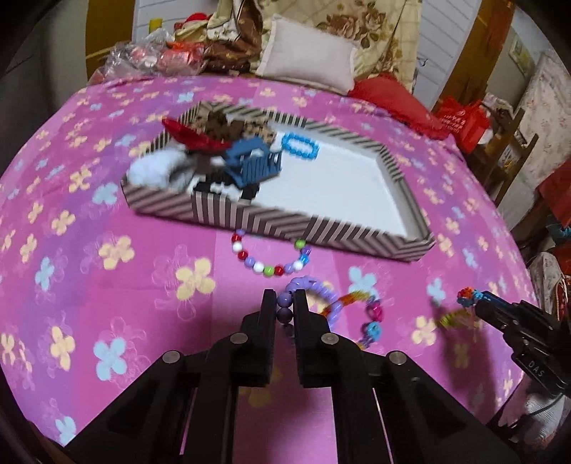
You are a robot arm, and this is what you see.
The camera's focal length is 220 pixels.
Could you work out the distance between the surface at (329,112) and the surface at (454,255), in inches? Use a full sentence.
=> The distance separating the surface at (329,112) and the surface at (454,255) is roughly 15.2 in.
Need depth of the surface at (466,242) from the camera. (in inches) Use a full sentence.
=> From where the picture was taken, the surface at (466,242) is about 12.1 in away.
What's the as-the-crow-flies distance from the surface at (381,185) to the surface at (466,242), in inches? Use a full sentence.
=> The direct distance between the surface at (381,185) and the surface at (466,242) works out to 8.2 in.
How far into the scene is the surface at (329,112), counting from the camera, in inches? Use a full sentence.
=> The depth of the surface at (329,112) is 16.8 in.
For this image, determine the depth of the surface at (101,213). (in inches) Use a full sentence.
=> The surface at (101,213) sits 7.2 in from the camera.
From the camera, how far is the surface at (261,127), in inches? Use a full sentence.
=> Relative to the camera, the surface at (261,127) sits at a depth of 12.0 in.
